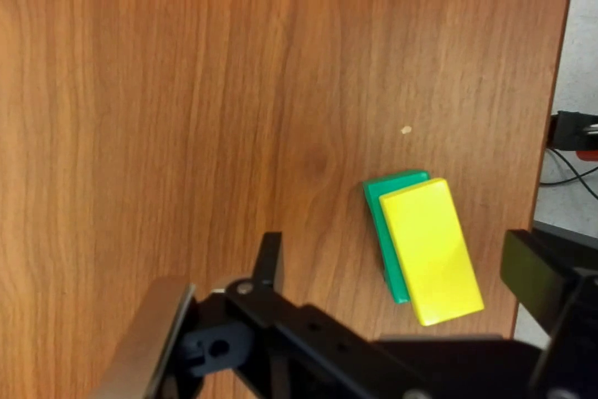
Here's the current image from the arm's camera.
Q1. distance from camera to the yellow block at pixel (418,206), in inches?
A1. 6.7 in

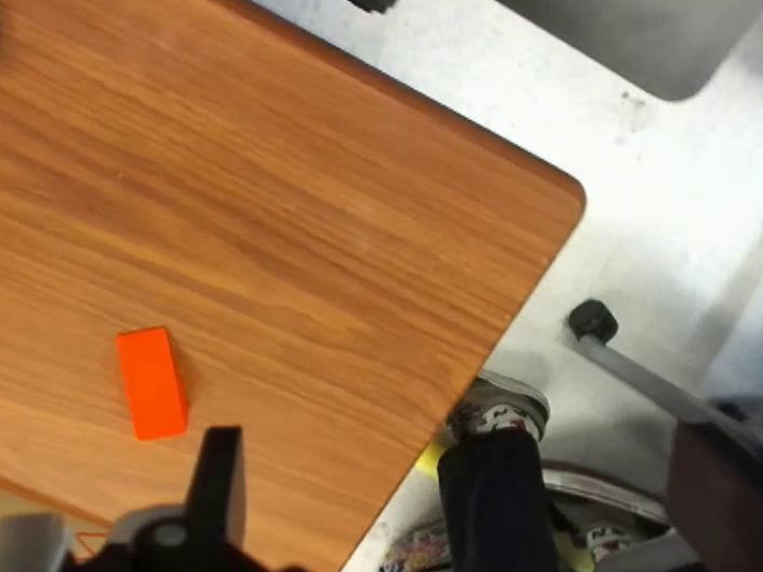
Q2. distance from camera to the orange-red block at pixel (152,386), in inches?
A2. 18.8 in

